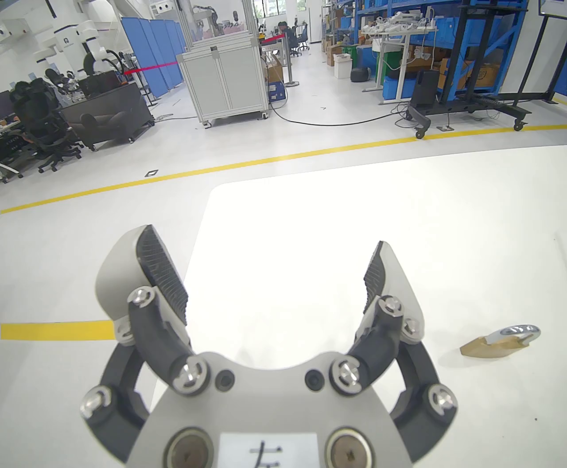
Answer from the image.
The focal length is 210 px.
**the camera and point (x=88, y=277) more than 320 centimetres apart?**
No

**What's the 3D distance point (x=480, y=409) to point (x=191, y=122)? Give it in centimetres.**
413.4 centimetres

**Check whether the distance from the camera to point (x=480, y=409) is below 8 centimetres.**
No

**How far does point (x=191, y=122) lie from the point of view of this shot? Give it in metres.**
3.421 metres

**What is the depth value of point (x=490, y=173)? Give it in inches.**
14.3 inches

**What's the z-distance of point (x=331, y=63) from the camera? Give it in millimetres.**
4949 millimetres

